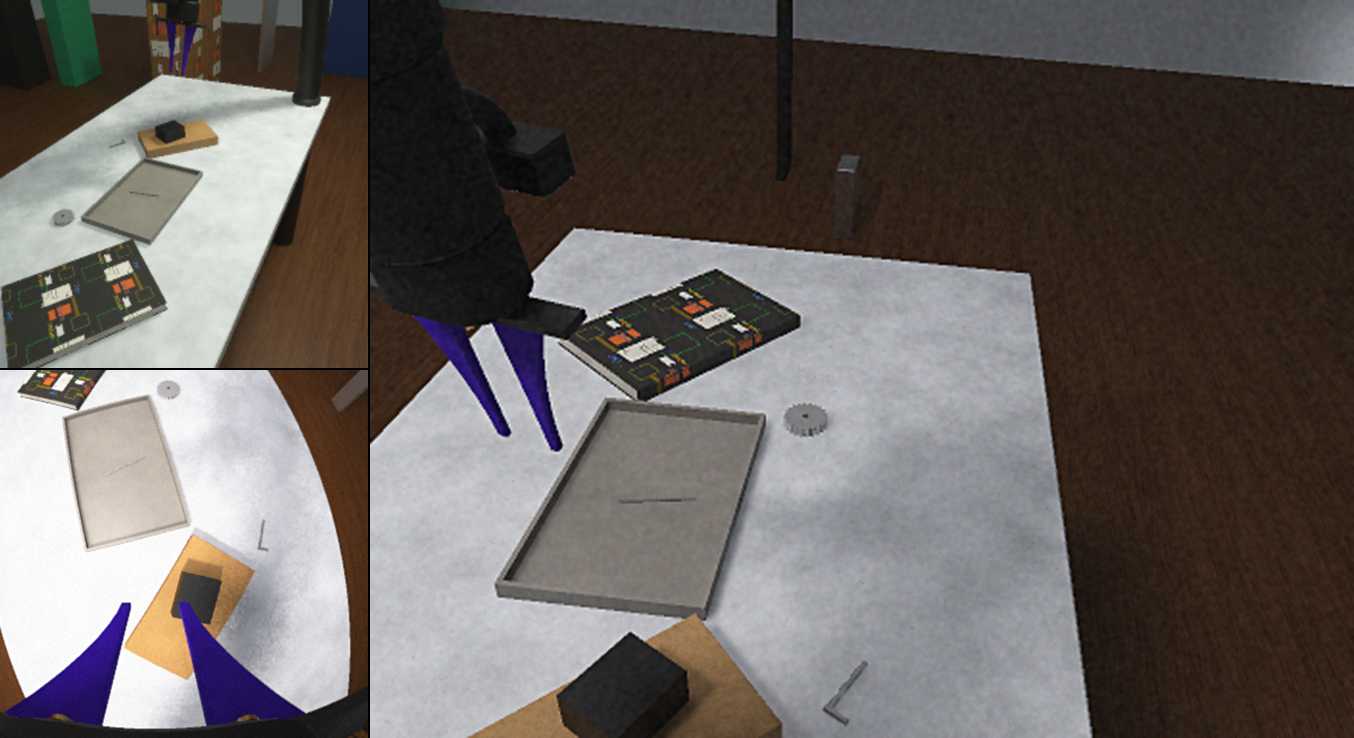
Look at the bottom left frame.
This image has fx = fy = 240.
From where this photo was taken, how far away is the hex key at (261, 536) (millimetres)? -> 375 millimetres
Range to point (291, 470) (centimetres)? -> 39.2 centimetres
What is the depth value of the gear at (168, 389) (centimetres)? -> 35.3 centimetres
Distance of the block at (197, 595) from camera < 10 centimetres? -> no
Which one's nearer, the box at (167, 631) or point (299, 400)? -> the box at (167, 631)
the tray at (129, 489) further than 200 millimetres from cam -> yes
